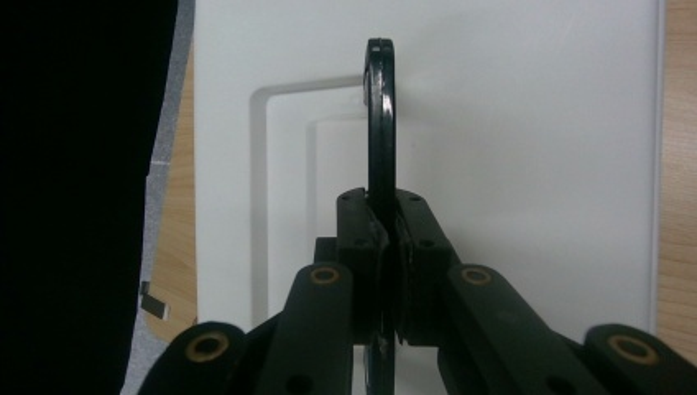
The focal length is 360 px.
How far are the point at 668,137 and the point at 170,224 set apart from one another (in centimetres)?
50.6

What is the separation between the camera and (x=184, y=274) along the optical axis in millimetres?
444

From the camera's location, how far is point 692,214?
23.4 centimetres

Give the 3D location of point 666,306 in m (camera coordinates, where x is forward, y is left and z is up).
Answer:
(0.238, -0.213, -0.074)

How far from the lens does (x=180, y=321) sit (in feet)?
1.457

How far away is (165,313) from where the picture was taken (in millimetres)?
456

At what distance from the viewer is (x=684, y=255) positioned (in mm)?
235

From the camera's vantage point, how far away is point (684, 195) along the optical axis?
0.776 feet

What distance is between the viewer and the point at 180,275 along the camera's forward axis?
44.8 cm

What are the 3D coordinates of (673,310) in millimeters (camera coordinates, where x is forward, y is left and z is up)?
(236, -216, -75)

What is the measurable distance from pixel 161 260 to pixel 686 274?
1.710ft

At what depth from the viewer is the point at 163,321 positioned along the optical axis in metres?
0.457
